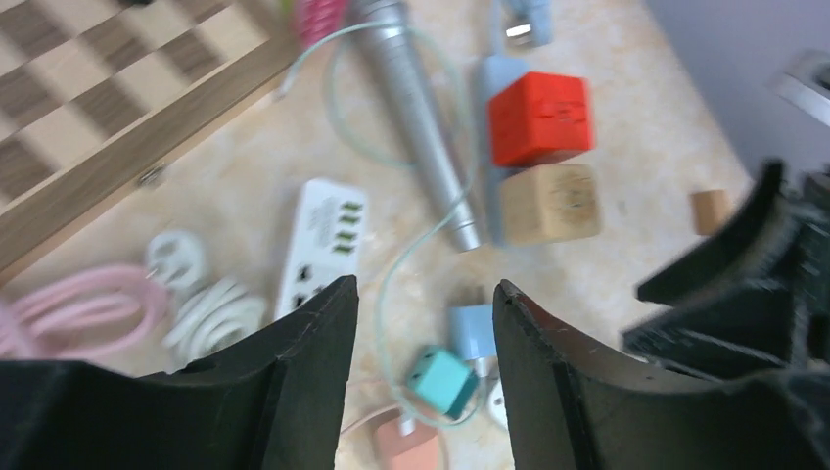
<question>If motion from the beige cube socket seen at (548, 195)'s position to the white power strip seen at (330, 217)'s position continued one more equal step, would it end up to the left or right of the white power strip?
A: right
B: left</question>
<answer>B</answer>
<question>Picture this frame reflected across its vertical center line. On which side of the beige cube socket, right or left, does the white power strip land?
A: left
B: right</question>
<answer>B</answer>
